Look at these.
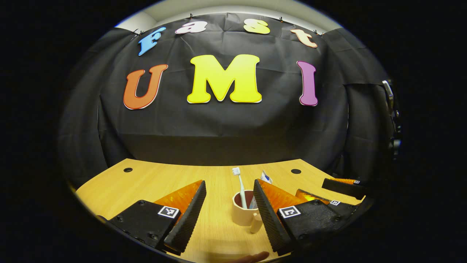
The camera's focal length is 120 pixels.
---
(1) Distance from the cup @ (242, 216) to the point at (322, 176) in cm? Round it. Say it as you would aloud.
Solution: forty-five centimetres
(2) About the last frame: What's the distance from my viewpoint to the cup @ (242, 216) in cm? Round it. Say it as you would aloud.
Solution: nineteen centimetres
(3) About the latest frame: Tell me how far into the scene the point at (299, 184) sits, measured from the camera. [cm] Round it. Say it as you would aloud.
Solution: thirty-seven centimetres
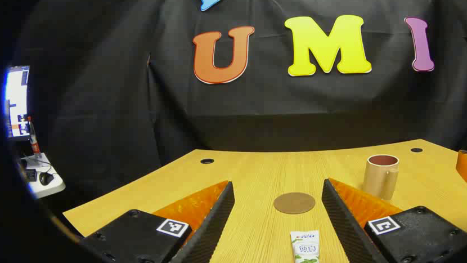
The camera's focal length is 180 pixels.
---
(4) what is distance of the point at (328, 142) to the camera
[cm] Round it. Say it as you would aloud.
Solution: sixty-four centimetres
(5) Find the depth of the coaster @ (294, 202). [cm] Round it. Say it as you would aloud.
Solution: thirty-four centimetres
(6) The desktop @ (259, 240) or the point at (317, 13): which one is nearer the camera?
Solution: the desktop @ (259, 240)
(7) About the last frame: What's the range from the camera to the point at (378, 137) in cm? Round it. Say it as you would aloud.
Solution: fifty-six centimetres
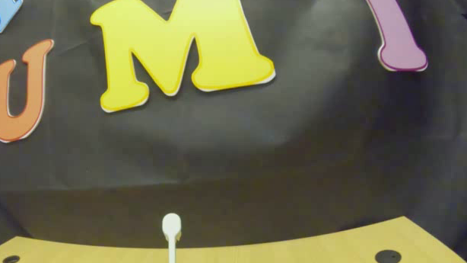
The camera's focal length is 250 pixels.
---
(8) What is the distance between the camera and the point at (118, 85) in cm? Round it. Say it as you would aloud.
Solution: forty-five centimetres
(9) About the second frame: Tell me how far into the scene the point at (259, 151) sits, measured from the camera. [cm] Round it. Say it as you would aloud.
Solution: seventy-five centimetres
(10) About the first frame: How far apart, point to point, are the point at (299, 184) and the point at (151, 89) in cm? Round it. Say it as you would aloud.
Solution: eighty-four centimetres
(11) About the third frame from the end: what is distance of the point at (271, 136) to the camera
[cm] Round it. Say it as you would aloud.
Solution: fifty-five centimetres
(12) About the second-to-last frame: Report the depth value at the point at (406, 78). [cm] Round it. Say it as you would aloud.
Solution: forty-four centimetres
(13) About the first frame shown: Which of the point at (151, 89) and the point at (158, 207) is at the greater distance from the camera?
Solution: the point at (151, 89)
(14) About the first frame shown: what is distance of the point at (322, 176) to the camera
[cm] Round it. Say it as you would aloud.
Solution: thirty-nine centimetres
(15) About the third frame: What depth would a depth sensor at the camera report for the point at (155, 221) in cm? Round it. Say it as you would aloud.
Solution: forty-five centimetres
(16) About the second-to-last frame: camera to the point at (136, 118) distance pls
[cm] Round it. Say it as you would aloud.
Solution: seventy centimetres
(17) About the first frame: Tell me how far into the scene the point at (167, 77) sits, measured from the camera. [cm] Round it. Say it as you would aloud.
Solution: forty-six centimetres
